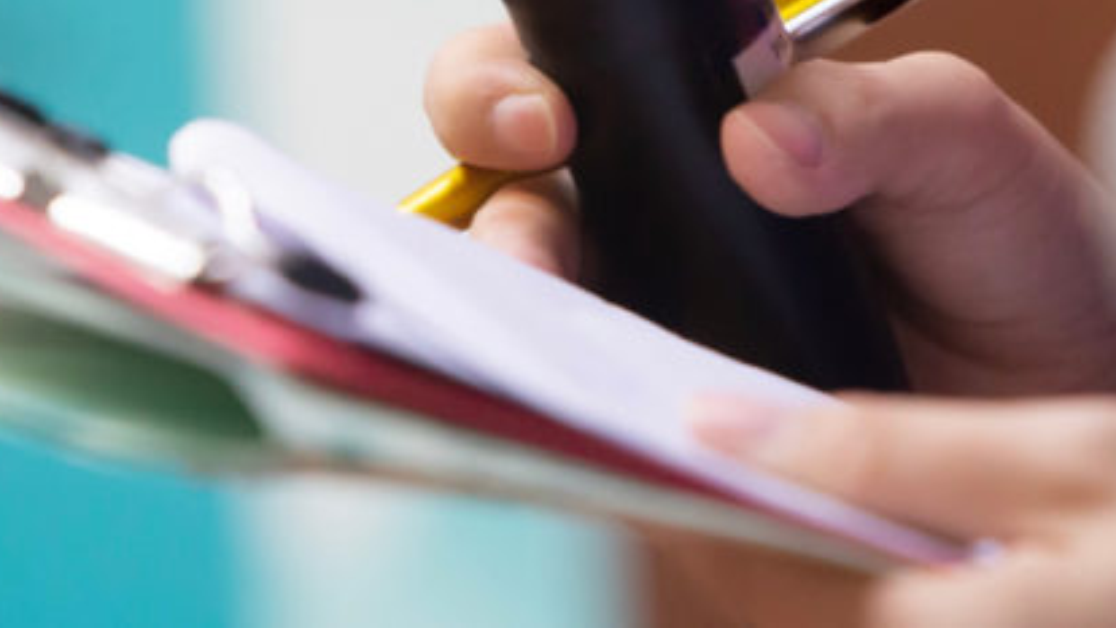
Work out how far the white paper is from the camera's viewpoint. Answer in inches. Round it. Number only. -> 18
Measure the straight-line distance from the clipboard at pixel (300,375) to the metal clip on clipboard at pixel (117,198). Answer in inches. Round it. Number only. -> 2
